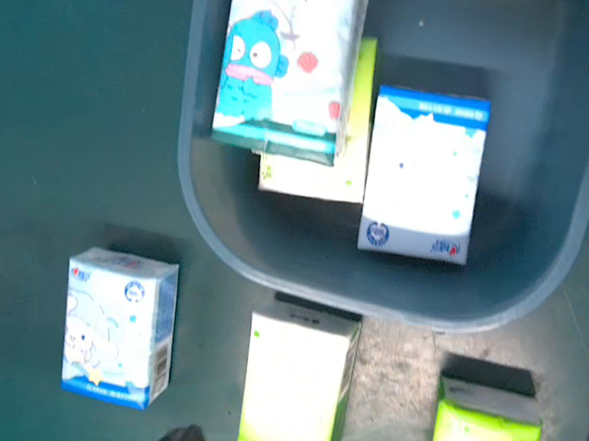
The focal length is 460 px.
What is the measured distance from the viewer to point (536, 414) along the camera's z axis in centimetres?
21.8

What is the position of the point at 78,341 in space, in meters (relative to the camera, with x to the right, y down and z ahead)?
(-0.113, 0.061, 0.282)

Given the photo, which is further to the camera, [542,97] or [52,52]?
[52,52]

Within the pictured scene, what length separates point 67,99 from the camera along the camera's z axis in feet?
0.964

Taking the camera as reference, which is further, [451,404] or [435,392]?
[435,392]

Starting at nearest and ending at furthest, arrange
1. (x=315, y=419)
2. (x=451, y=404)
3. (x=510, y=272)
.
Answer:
(x=510, y=272) → (x=451, y=404) → (x=315, y=419)

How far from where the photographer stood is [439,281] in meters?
0.202

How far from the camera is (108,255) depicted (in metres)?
0.289

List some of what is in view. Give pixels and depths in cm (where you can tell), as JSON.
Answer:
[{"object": "lime-edged pack", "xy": [322, 179]}, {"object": "white-and-blue pack", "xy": [424, 174], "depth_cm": 20.9}, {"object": "teal cartoon pack", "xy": [286, 61], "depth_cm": 19.3}]

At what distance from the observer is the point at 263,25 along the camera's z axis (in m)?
0.193

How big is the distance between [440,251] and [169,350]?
17.3 cm

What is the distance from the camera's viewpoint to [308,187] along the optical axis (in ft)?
0.742

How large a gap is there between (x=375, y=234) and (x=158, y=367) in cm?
15.0

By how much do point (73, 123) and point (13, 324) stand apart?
0.126m

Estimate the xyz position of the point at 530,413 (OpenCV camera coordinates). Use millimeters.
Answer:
(121, 93, 220)

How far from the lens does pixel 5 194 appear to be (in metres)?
0.317

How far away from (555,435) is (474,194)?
137mm

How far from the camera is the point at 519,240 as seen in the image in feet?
0.675
